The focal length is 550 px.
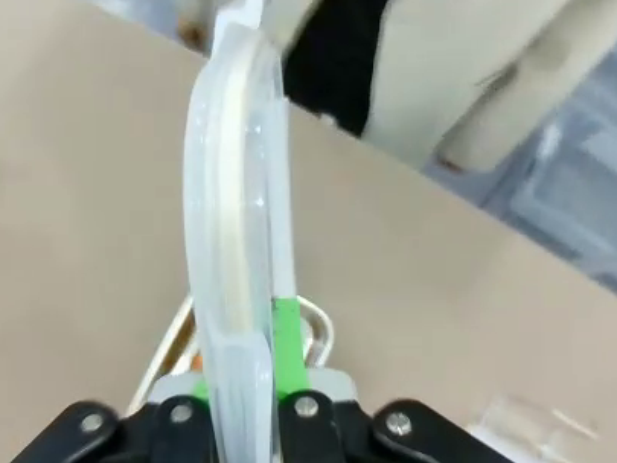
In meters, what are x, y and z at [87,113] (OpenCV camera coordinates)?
(-0.232, -0.125, 0.545)

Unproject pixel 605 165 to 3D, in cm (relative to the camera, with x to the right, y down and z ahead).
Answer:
(93.0, -20.1, 155.7)

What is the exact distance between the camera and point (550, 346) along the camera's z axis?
55.0cm

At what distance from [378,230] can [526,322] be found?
18.7cm

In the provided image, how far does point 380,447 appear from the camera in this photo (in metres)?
0.097

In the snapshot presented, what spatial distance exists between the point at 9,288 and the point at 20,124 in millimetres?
178

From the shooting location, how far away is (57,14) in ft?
1.850

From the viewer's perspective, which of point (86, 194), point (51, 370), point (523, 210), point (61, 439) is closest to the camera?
point (61, 439)

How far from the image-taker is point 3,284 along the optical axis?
1.648ft

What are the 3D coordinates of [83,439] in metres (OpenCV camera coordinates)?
(-0.042, 0.040, 0.094)

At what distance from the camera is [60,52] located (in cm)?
55.5

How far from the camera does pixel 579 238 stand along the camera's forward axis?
151.6 centimetres

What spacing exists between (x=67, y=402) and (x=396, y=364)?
0.325m

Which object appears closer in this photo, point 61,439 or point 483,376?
point 61,439

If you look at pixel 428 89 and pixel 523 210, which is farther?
pixel 523 210

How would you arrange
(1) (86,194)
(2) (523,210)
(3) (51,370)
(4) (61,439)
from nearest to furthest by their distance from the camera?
(4) (61,439)
(3) (51,370)
(1) (86,194)
(2) (523,210)

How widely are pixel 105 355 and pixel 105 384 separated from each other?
2.8 cm

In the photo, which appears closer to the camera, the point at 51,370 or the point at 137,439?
the point at 137,439

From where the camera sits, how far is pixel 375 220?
555 millimetres

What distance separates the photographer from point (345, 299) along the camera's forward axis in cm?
53.7

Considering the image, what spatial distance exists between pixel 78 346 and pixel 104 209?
5.47 inches

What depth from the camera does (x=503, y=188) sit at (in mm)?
1481

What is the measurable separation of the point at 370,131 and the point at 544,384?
1.096ft
